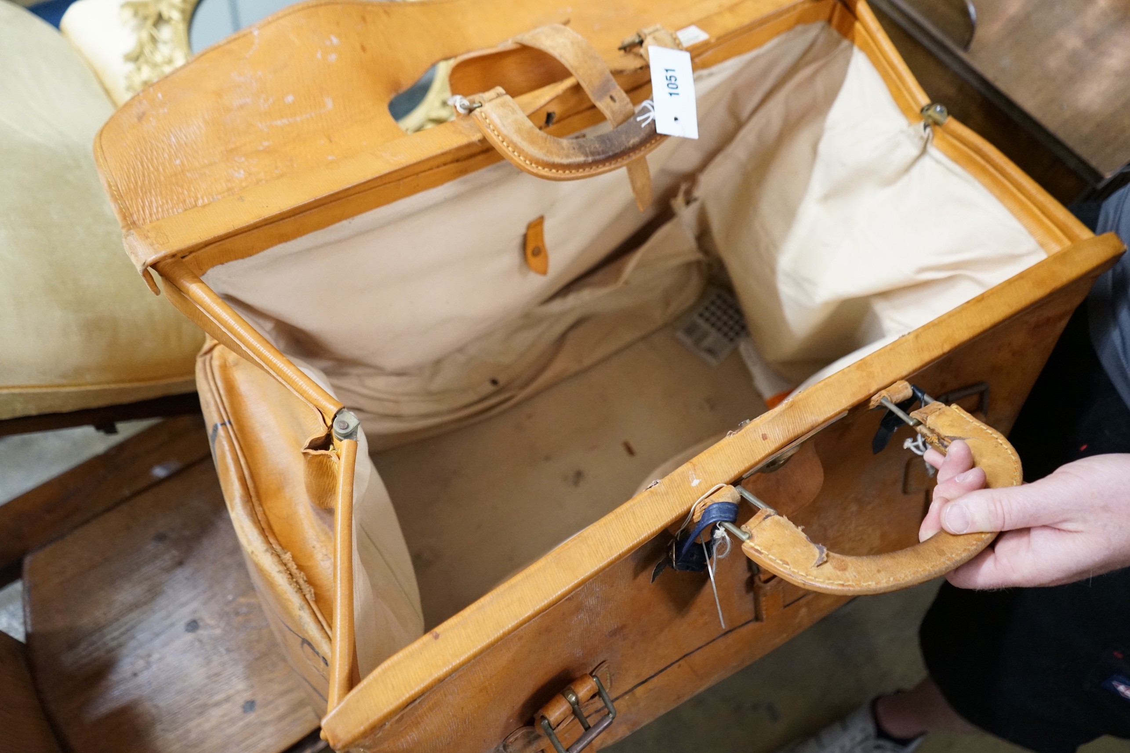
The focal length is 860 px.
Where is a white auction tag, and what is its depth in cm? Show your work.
Position in the image: (674, 93)
Opposite edges: (665, 48), (683, 137)
Size in the image = sqrt((683 - 665)**2 + (137 - 48)**2) = 91 px
Physical size ~ 5.0 cm
Distance from the camera = focal length * physical size / size in the image = 860 * 5.0 / 91 = 47.3 cm
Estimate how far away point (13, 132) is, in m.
0.533
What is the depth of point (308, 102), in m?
0.443
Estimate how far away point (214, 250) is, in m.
0.405
